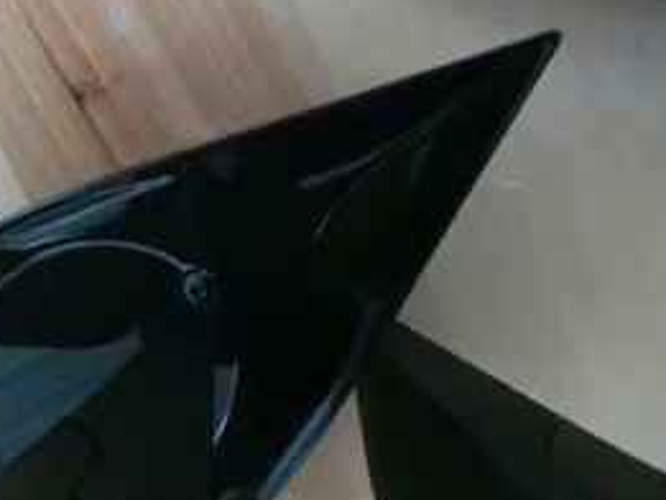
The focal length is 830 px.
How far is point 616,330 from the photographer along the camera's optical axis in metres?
0.11

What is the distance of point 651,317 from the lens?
0.11 metres

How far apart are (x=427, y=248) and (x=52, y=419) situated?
5.1 cm

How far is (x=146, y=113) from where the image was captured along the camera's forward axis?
10.6 cm

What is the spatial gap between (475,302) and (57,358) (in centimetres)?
5.5

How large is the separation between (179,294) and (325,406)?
2.3cm

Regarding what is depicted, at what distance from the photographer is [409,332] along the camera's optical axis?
0.10 m

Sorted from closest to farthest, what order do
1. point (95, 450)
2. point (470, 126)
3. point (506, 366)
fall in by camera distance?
1. point (95, 450)
2. point (470, 126)
3. point (506, 366)

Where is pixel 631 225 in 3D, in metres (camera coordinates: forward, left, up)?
(0.110, -0.037, 0.003)

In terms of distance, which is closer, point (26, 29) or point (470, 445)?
point (470, 445)

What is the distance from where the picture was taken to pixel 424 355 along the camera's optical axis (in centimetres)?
9.4

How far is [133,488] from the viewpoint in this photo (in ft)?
0.20

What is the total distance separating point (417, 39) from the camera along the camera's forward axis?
0.10 m

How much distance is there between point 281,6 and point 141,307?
41 mm

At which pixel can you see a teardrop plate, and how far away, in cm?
[156, 330], 9.7 cm

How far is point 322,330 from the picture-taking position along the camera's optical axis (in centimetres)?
9.9

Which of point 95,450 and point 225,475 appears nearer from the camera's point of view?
point 95,450

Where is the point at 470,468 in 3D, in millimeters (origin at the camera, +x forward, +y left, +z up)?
(74, -11, -18)
